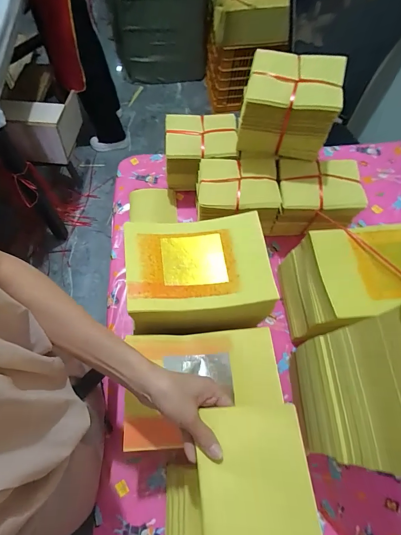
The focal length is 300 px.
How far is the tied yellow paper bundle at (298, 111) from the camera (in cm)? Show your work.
Edge pixels: (295, 54), (286, 158)
True size ≈ 20.2 cm
Apparent size = √((295 - 286)² + (158 - 54)²) = 104 px
Distance = focal length × true size / apparent size = 300 × 20.2 / 104 = 58.3 cm
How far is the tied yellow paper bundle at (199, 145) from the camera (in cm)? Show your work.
Edge pixels: (192, 115), (192, 191)
True size ≈ 18.4 cm
Apparent size = 191 - 115 = 76 px
Distance = focal length × true size / apparent size = 300 × 18.4 / 76 = 72.6 cm
